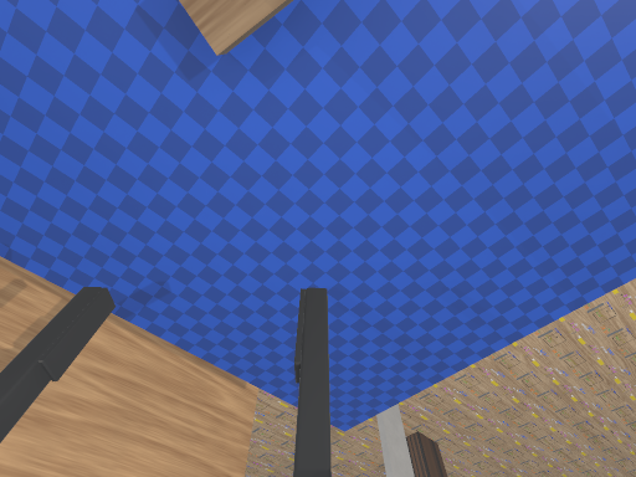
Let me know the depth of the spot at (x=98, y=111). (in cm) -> 19 cm.
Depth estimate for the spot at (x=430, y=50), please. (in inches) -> 7 in.
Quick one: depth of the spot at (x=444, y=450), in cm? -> 223 cm.
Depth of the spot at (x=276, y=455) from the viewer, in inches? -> 89 in.
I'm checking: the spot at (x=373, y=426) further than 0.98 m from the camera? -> Yes.
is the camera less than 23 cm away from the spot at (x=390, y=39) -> Yes.
